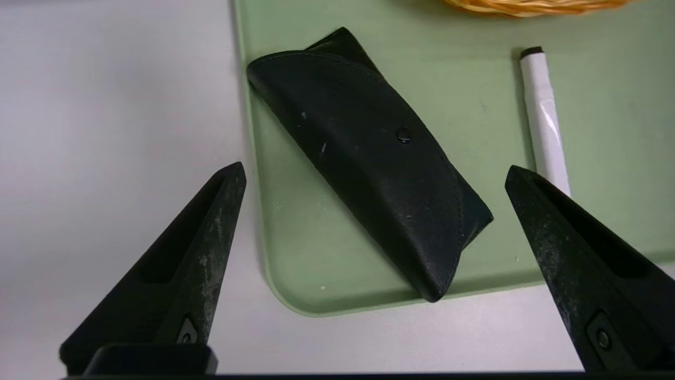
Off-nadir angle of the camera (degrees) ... 2
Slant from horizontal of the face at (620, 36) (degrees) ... 0
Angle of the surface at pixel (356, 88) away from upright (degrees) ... 77
